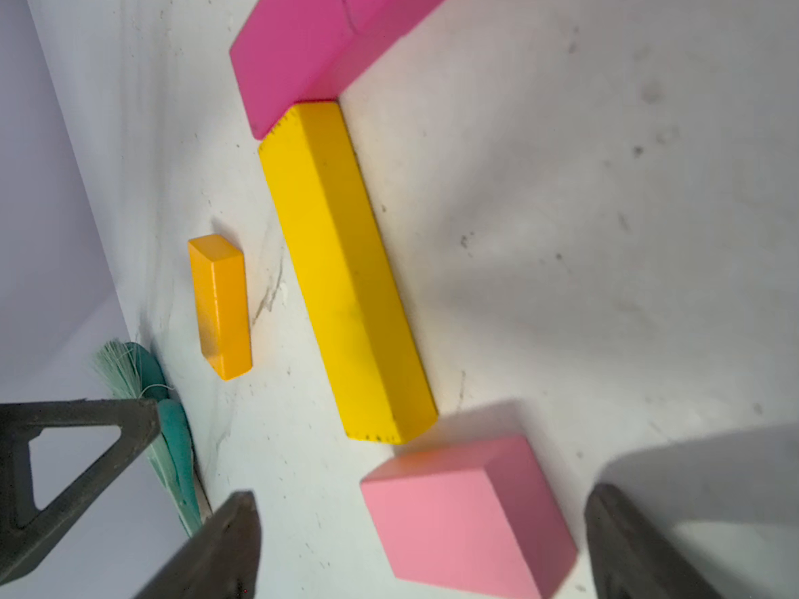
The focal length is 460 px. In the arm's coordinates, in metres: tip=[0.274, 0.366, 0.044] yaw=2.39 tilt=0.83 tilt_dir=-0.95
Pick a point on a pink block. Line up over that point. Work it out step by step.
Pink block: pixel (467, 522)
Spot straight below the gripper: (472, 474)
Error right in the picture ~ 0.000 m
Error up in the picture ~ -0.014 m
Picture right, in the arm's axes = (cos(yaw), sin(yaw)) = (cos(2.39), sin(2.39)) = (-0.731, 0.683)
Picture up, in the arm's axes = (-sin(yaw), cos(yaw)) = (-0.683, -0.731)
Move = error right * picture right + error up * picture up = 0.000 * (-0.731, 0.683) + (-0.014) * (-0.683, -0.731) = (0.010, 0.010) m
Target = tip + move = (0.274, 0.366) + (0.010, 0.010) = (0.284, 0.376) m
Distance to move = sqrt(0.010**2 + 0.010**2) = 0.014 m
Lined up before the move (within 0.02 m)? 0.014 < 0.02, so yes
